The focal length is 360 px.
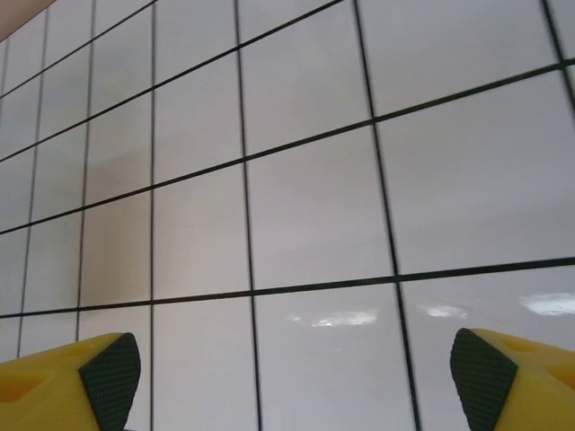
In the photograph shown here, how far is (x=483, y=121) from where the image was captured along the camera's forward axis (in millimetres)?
196

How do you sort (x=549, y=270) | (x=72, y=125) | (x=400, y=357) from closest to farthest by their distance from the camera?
(x=549, y=270), (x=400, y=357), (x=72, y=125)

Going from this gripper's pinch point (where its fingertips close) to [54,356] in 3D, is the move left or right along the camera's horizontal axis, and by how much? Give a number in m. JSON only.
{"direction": "left", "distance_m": 0.052}

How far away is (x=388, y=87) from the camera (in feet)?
0.740

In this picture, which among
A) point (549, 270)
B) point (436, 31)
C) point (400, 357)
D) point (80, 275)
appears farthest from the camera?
point (80, 275)

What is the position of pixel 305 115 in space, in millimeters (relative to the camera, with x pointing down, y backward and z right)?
(-74, -251, 13)

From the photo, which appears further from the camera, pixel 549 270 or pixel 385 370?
pixel 385 370

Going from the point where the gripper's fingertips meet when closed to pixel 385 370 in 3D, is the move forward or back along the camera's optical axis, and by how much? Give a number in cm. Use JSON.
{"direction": "forward", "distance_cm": 10.6}

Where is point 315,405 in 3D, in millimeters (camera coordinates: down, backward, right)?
(113, -214, 17)

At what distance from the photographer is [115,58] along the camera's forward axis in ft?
1.233

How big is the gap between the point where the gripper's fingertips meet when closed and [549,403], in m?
0.054

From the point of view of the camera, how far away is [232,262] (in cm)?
26.1

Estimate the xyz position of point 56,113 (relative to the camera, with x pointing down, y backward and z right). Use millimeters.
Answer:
(-125, -416, -273)

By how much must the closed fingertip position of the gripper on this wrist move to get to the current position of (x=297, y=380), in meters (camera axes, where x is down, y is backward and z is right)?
(0.067, -0.129, 0.005)

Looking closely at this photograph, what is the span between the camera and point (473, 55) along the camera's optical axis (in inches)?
8.05

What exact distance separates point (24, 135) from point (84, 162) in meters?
0.144

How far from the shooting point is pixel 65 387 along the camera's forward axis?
0.066 meters

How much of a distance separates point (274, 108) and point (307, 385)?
0.635 ft

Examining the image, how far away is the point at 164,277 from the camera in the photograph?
29.0 cm

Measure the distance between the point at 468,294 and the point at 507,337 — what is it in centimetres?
11.2

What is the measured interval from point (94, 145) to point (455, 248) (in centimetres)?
35.3

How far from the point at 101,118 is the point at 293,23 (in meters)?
0.226

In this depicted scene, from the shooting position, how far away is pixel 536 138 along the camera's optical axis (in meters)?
0.183

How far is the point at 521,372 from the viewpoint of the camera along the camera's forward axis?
6.7cm

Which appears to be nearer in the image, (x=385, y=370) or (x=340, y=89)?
(x=385, y=370)

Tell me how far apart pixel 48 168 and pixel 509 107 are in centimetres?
44.9
